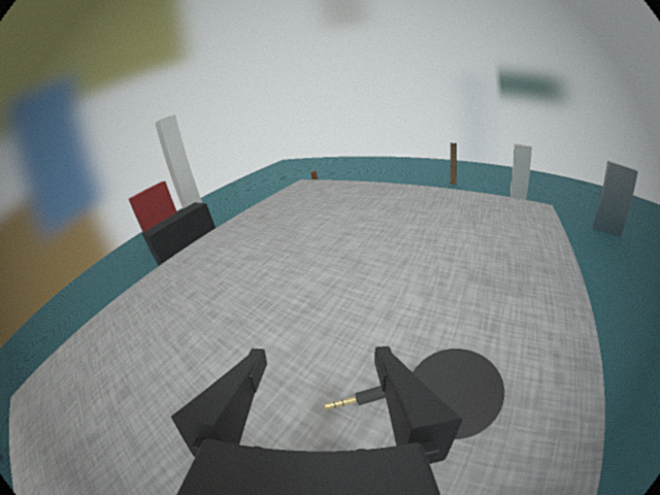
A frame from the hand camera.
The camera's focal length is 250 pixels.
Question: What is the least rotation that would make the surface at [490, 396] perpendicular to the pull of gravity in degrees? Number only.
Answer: 0

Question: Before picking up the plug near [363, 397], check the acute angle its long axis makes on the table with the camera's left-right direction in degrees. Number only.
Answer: 11

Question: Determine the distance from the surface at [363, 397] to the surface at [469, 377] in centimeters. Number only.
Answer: 10

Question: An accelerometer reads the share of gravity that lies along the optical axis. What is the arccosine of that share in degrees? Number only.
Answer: 59

